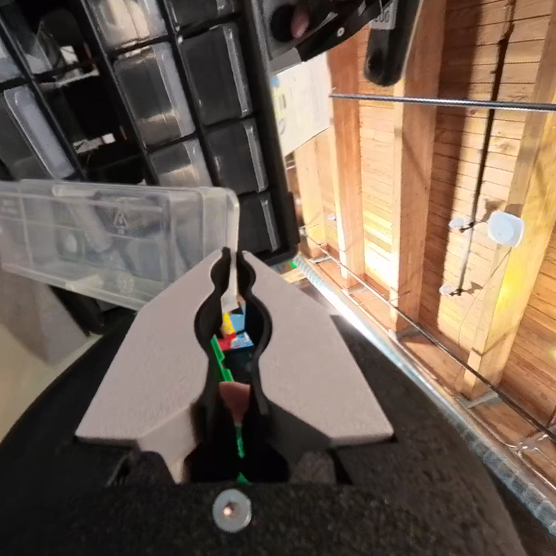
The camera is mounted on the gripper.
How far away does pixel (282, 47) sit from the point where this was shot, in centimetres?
The depth is 29.6 cm.
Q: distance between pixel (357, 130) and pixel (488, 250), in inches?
About 88.5 in.
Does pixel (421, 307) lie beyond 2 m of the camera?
yes
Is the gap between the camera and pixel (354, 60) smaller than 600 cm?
yes
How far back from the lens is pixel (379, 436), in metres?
0.066 m.
